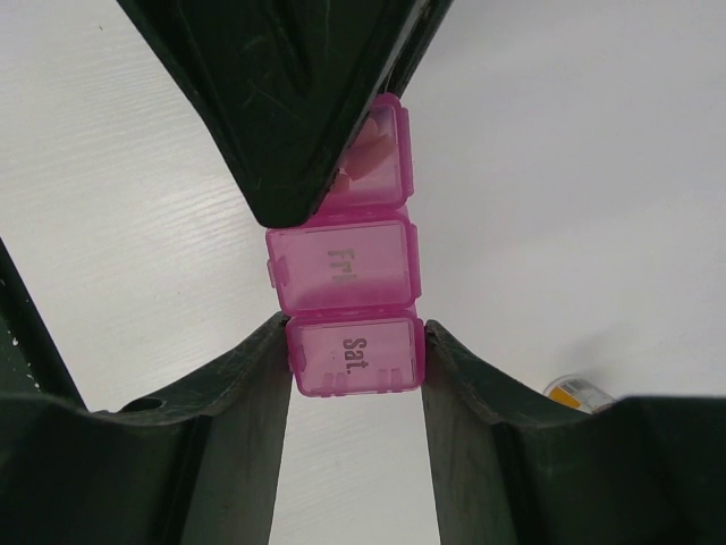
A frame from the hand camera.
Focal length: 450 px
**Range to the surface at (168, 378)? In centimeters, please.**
About 29.9 centimeters.

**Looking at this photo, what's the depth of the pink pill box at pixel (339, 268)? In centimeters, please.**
About 11.9 centimeters from the camera.

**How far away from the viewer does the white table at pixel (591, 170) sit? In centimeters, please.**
I'd estimate 32.2 centimeters.

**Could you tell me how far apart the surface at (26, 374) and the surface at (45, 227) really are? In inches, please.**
3.8 inches or so.

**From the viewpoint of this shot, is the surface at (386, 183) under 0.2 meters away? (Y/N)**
Y

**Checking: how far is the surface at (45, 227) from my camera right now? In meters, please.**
About 0.267 meters.

